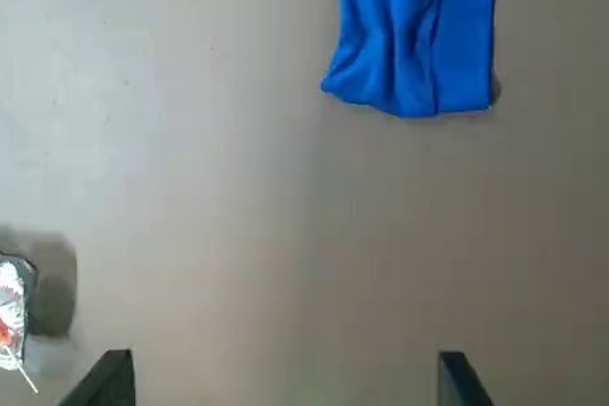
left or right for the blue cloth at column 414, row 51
Pretty sure it's right.

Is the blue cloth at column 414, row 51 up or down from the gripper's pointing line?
It's up in the gripper's frame.

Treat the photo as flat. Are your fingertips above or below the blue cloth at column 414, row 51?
The fingertips appear below the blue cloth at column 414, row 51 in the photo.

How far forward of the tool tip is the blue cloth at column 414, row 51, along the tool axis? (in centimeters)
36.2 cm along the approach axis.

